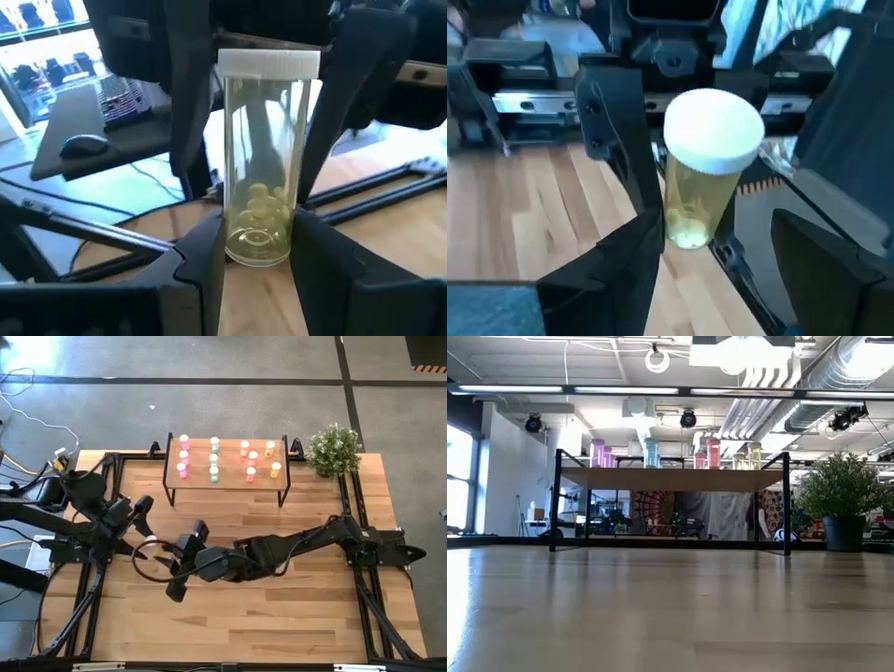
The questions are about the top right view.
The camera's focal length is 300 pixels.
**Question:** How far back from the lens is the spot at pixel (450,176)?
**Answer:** 60.3 centimeters

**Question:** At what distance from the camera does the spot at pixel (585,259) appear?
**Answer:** 6.8 centimeters

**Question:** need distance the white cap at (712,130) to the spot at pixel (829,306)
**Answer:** 5.1 centimeters

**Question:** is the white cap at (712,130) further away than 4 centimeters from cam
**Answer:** yes

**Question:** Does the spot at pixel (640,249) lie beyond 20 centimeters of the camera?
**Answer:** no

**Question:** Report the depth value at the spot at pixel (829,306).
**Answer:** 6.7 centimeters

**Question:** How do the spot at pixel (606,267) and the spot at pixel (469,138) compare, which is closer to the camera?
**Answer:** the spot at pixel (606,267)

